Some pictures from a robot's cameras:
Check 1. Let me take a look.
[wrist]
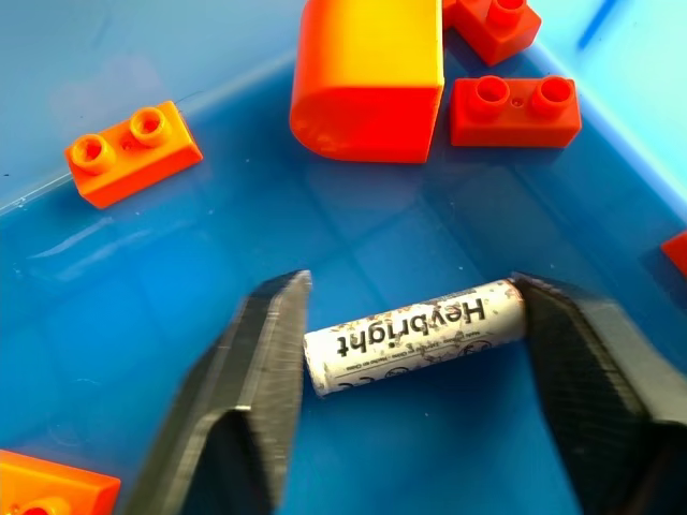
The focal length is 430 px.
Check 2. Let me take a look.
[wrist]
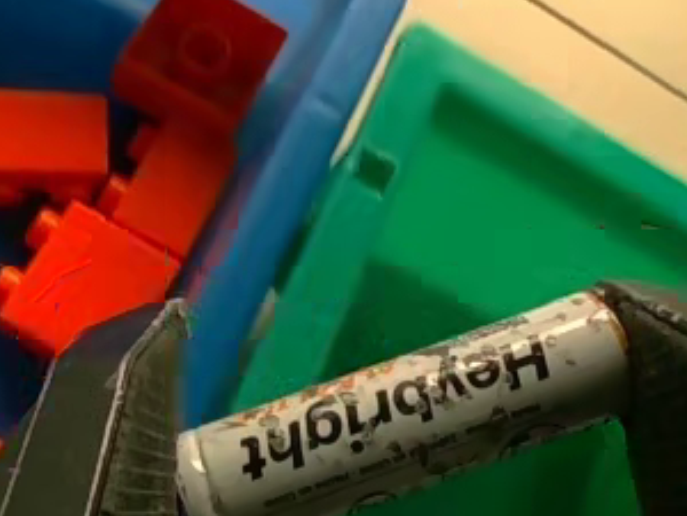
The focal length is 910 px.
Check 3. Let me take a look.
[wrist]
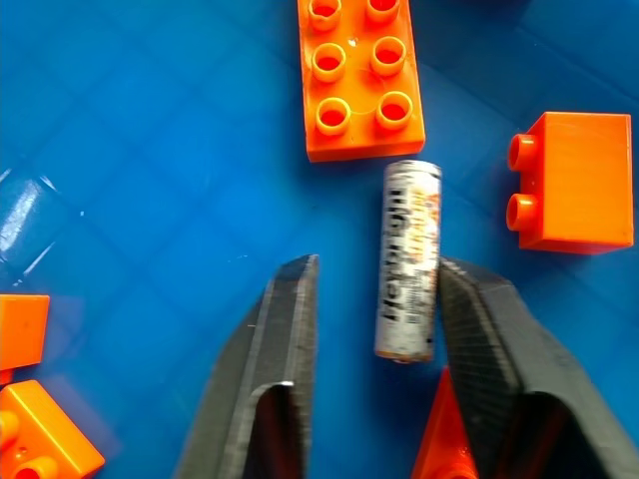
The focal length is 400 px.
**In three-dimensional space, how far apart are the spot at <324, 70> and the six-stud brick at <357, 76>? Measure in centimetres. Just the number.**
0.9

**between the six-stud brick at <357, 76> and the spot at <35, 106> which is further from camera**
spot at <35, 106>

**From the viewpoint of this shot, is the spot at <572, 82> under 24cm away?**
yes

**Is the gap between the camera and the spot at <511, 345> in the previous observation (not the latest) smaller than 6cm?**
no

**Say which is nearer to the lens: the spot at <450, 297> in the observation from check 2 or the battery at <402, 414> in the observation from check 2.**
battery at <402, 414> in the observation from check 2

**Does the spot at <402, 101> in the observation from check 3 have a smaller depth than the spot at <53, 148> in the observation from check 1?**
yes

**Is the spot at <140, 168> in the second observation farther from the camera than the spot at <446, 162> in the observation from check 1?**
yes

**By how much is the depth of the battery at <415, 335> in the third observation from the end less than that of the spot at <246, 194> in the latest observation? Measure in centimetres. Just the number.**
2.7

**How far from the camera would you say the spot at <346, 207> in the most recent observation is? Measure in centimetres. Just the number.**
11.3

